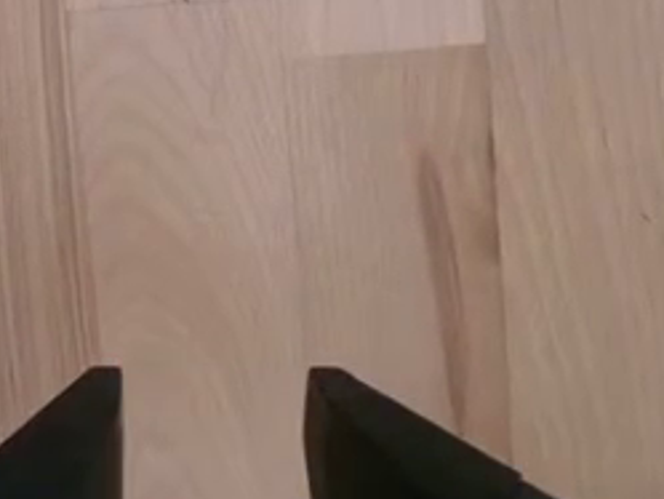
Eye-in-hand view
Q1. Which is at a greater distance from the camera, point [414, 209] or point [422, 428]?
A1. point [414, 209]

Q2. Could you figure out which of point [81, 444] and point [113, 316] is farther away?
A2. point [113, 316]

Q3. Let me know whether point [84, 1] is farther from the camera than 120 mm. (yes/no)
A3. yes

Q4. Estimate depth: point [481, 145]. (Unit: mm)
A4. approx. 214 mm

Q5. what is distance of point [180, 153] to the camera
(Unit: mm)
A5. approx. 195 mm

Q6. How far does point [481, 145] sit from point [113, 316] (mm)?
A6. approx. 94 mm

